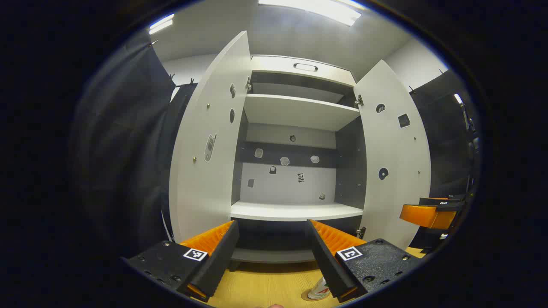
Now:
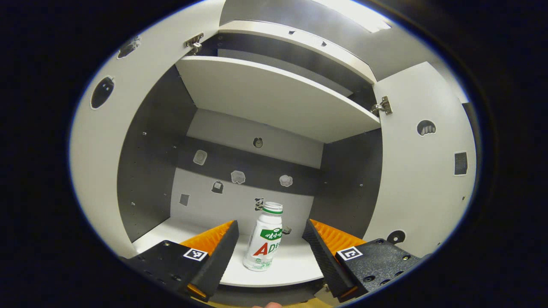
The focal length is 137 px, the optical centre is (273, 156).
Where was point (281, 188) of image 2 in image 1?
[313, 164]
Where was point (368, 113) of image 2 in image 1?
[351, 108]
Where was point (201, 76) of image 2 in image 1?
[254, 105]
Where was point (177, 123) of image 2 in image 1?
[242, 133]
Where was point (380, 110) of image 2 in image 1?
[358, 104]
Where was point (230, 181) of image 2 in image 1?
[280, 164]
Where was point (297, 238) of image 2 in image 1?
[330, 202]
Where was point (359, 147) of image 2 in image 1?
[353, 129]
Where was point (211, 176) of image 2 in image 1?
[267, 163]
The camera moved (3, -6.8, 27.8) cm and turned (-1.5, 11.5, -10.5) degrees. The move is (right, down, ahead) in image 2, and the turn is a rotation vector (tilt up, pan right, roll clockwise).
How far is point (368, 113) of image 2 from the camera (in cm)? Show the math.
In image 1: (351, 108)
Lens distortion: too large to triangulate
Estimated depth ≈ 26.0 cm
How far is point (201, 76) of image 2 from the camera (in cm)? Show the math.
In image 1: (254, 105)
Lens distortion: too large to triangulate
Estimated depth ≈ 23.2 cm
